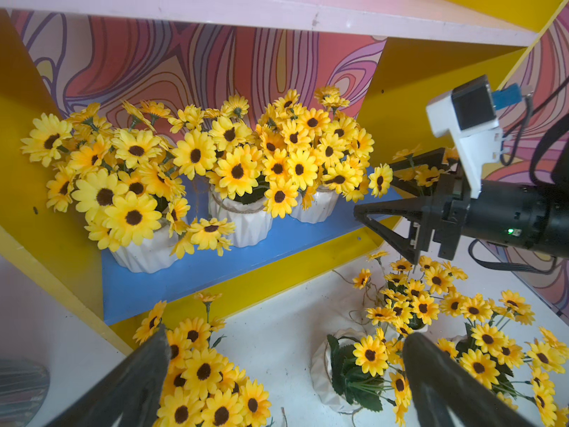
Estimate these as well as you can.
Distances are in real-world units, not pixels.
> Tell me the distance between the spot at pixel (32, 132) and the spot at pixel (514, 287).
85.8 cm.
> Let me know the depth of the spot at pixel (32, 132).
18.3 cm.
> Distance of the spot at pixel (30, 238) from the lens?
16.4 cm.
> Range to the spot at pixel (205, 265)?
31.3 cm.
> camera to the spot at pixel (514, 287) distance pls
56.4 cm.
> If I drew a straight line from the spot at pixel (30, 238) to the spot at pixel (205, 265), how long would it be?
17.2 cm.
> Distance between the spot at pixel (225, 73) and the spot at pixel (415, 309) please
55.1 cm.
